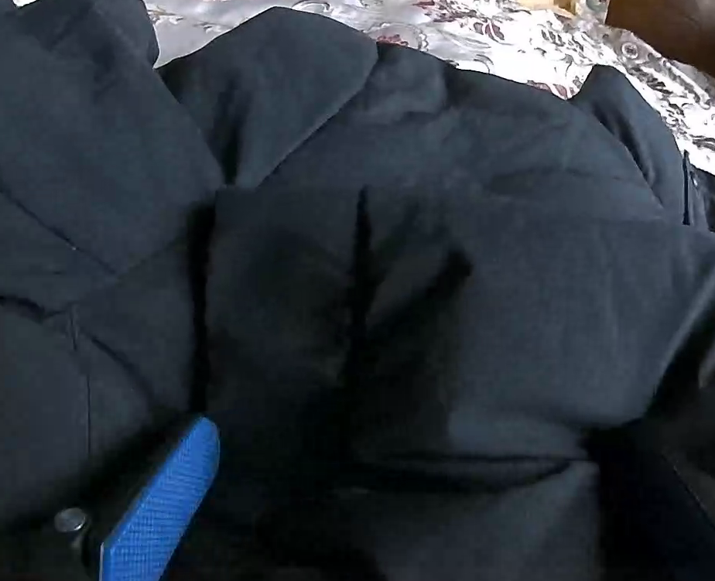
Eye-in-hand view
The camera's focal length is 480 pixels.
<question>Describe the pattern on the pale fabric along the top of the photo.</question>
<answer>It has a floral pattern with dark red and grey details.</answer>
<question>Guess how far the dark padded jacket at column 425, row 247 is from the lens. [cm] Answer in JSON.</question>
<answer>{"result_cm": 11.1}</answer>
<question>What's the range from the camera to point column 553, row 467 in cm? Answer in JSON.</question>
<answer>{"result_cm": 9.6}</answer>
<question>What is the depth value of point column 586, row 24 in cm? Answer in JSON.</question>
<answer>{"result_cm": 104.2}</answer>
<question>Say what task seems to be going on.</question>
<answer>Handling or folding a dark garment</answer>
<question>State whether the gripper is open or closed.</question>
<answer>Can't tell, only one finger is visible</answer>
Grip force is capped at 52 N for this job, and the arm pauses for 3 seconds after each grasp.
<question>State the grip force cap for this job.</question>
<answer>52 N</answer>
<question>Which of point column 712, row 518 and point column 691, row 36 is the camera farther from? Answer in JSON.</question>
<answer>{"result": "point column 691, row 36"}</answer>
